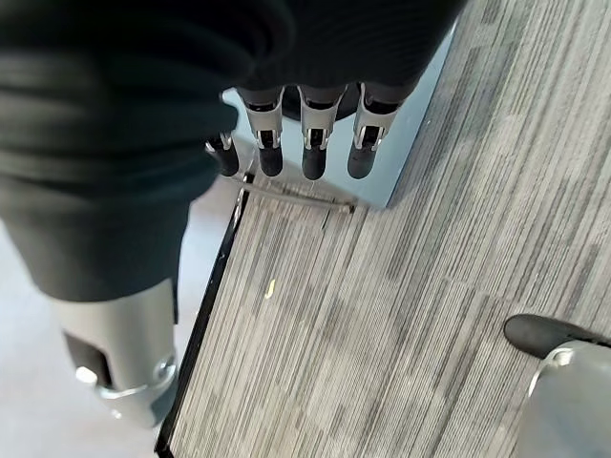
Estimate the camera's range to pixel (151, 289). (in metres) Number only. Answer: 0.063
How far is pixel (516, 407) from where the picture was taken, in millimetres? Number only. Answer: 533
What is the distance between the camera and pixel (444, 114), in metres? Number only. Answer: 0.677
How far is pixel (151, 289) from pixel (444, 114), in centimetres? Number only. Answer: 77.4
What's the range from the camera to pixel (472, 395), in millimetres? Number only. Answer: 579
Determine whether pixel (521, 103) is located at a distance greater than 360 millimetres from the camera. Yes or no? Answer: Yes.
